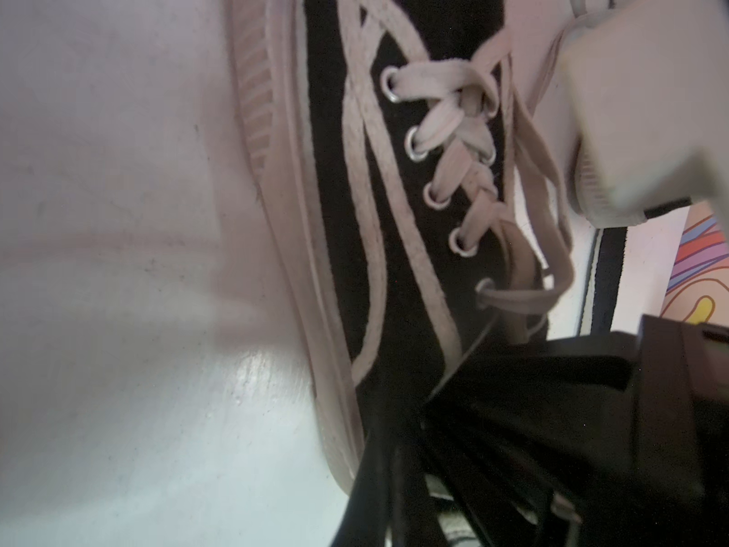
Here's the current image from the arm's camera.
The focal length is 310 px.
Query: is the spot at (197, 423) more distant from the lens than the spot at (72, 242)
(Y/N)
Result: Y
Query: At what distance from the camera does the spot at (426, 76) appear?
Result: ~3.2 inches
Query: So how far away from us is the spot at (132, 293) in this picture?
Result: ~3.7 inches
